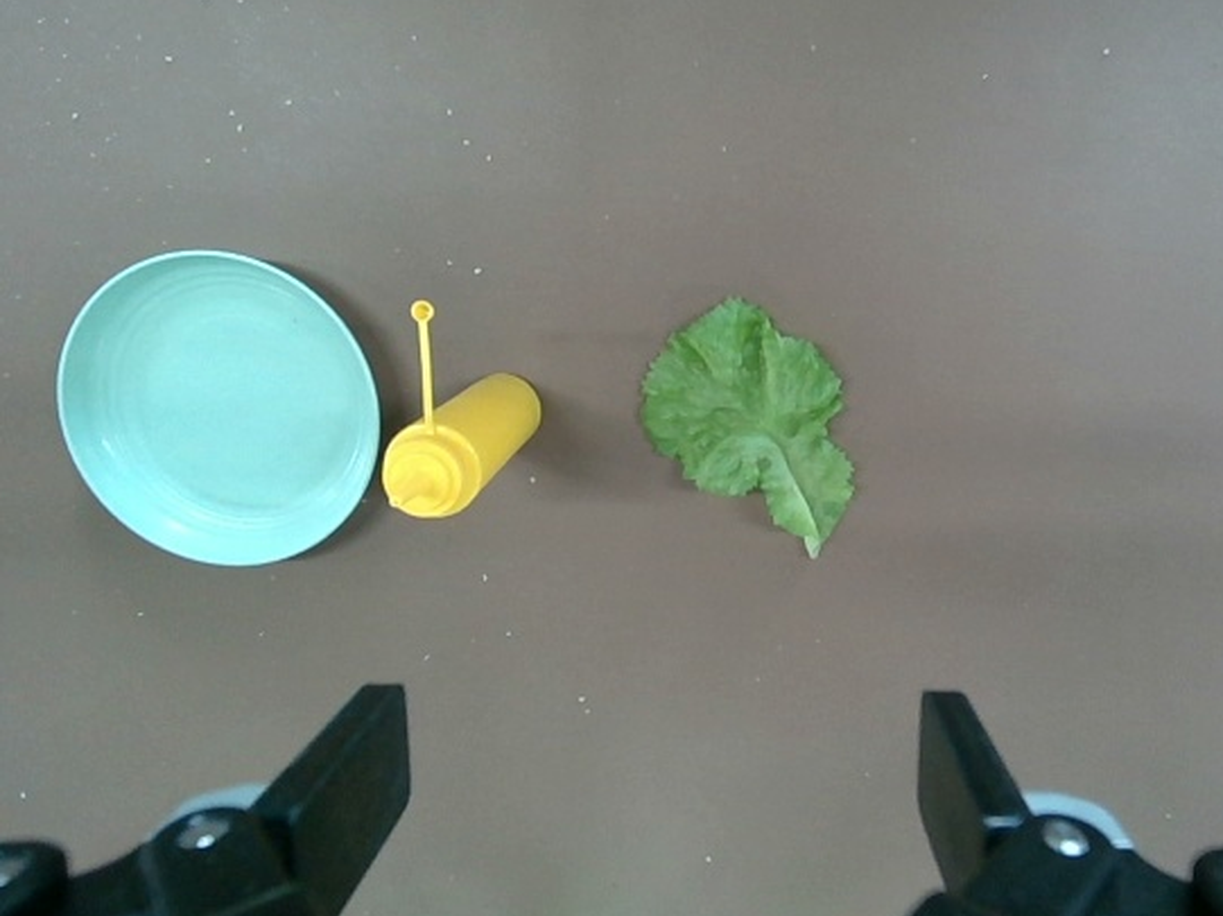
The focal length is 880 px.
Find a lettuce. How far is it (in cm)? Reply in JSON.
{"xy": [740, 399], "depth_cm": 54.7}
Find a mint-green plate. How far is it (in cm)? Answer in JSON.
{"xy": [213, 387], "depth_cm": 55.3}
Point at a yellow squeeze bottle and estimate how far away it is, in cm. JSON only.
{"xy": [444, 458], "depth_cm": 41.1}
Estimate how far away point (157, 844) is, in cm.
10.4
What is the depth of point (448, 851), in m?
0.621
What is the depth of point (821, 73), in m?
0.517
